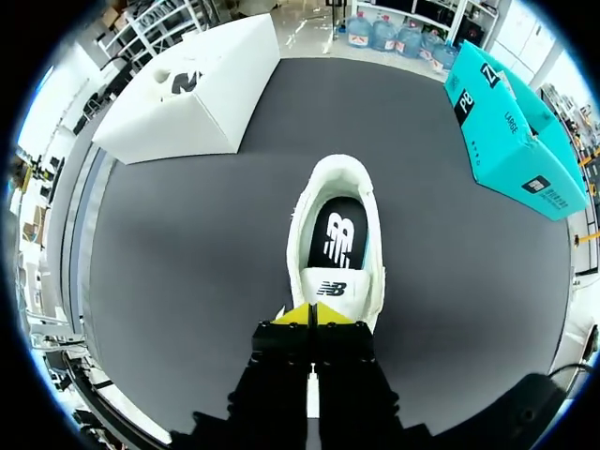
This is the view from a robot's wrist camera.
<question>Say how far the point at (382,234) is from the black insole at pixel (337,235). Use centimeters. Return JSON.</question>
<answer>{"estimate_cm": 7.5}</answer>
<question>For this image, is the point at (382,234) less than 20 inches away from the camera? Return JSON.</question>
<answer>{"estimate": true}</answer>
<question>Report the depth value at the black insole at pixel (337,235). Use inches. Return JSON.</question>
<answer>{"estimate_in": 8.0}</answer>
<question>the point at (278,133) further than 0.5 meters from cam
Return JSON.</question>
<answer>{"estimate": false}</answer>
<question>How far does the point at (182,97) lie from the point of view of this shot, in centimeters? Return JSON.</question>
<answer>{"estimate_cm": 14.7}</answer>
